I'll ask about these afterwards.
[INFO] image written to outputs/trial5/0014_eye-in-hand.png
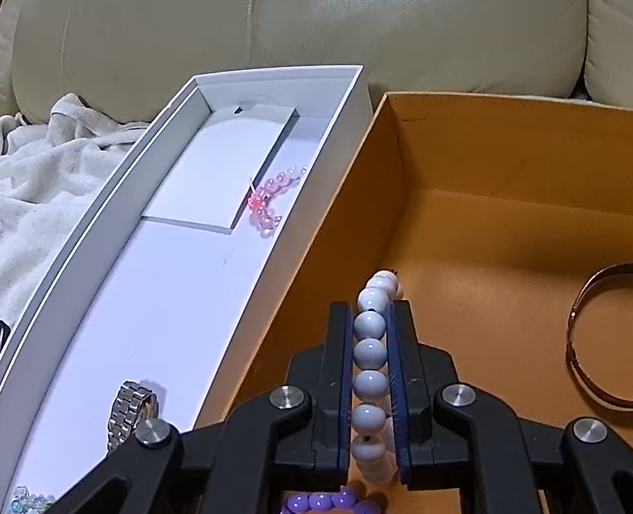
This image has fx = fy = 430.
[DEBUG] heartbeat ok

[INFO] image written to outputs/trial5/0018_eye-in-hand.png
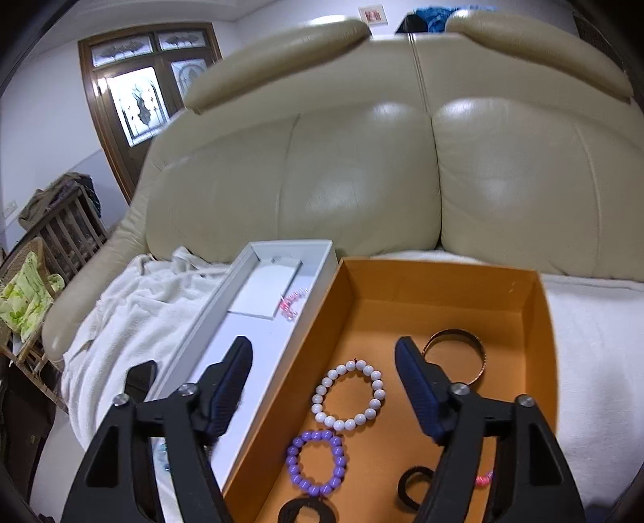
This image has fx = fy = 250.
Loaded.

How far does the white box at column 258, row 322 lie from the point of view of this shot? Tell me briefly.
The depth is 11.5 in.
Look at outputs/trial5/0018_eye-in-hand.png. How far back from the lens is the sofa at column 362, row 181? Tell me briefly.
Maybe 12.7 in.
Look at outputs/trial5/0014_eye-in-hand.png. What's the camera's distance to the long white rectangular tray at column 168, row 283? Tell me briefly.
About 8.9 in.
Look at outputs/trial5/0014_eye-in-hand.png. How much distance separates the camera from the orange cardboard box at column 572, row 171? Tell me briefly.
Roughly 6.3 in.
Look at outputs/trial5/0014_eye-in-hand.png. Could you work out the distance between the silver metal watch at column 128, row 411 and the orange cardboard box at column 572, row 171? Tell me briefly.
Around 8.9 in.
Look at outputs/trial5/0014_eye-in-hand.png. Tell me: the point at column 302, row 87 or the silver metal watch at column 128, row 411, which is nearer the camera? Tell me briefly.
Going with the silver metal watch at column 128, row 411.
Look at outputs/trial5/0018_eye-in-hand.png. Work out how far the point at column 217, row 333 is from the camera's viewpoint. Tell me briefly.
I'd say 11.5 in.
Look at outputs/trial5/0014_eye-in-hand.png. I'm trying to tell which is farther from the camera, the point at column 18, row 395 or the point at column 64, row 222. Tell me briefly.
The point at column 64, row 222, I'd say.
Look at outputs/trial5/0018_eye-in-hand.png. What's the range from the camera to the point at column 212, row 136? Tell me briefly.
20.1 in.
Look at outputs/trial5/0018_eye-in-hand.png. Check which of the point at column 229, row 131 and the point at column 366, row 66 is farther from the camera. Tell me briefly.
It would be the point at column 229, row 131.
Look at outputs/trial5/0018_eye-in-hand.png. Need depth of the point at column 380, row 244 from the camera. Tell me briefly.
About 13.1 in.
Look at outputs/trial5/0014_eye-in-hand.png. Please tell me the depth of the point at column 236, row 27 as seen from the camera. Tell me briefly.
It's roughly 11.2 in from the lens.
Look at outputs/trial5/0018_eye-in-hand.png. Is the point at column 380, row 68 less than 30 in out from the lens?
Yes.
